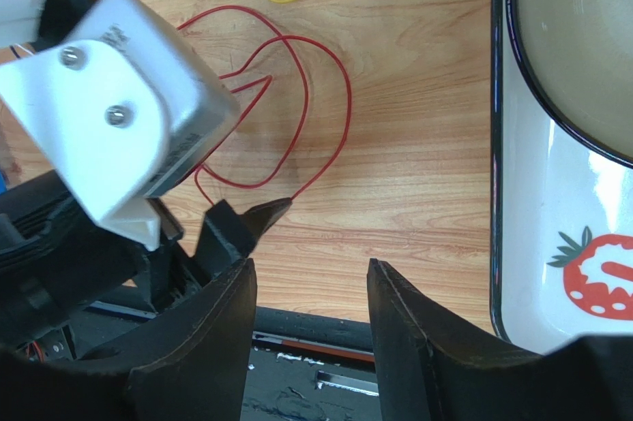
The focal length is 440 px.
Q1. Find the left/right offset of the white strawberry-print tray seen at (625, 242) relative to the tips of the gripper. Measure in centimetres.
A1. right: 15.0 cm

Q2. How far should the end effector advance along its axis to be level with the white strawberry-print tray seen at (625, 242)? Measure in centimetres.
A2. 4.1 cm

